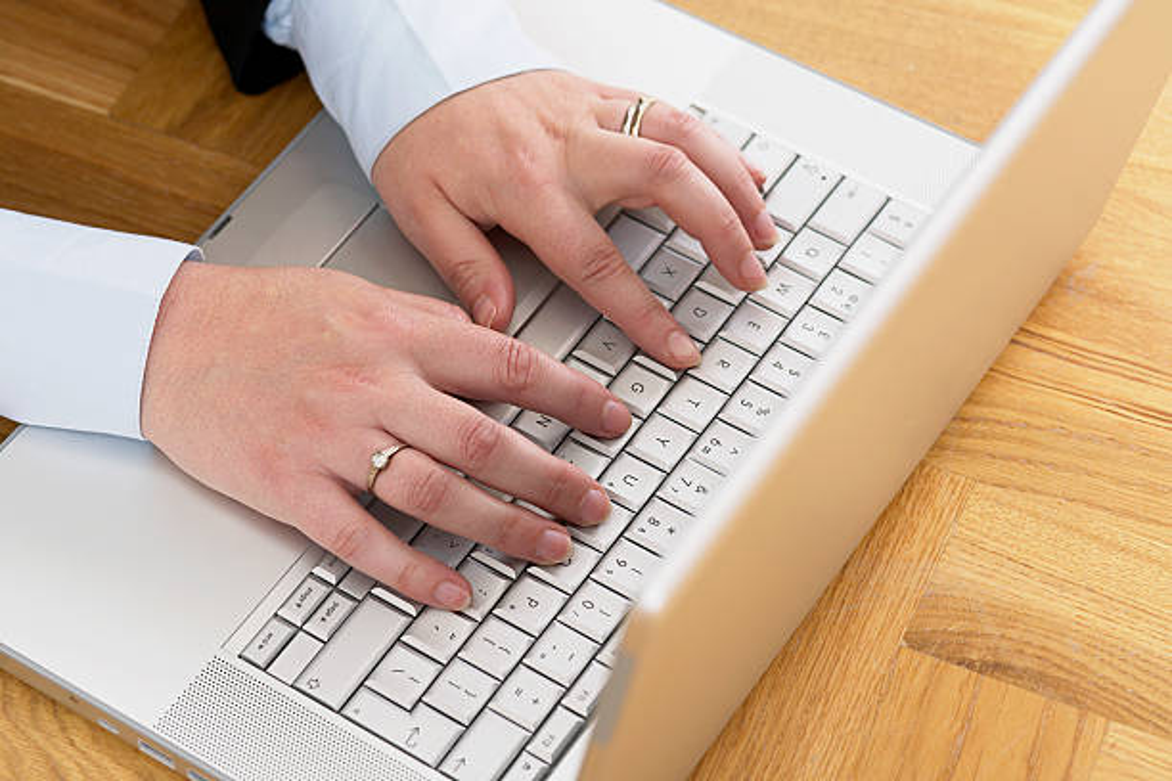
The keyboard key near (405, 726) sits 67.6 centimeters from the camera.
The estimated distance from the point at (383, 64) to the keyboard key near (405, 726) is 27.4 centimeters.
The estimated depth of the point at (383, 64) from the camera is 81.9 centimeters.
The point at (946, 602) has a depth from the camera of 72.8 centimeters.
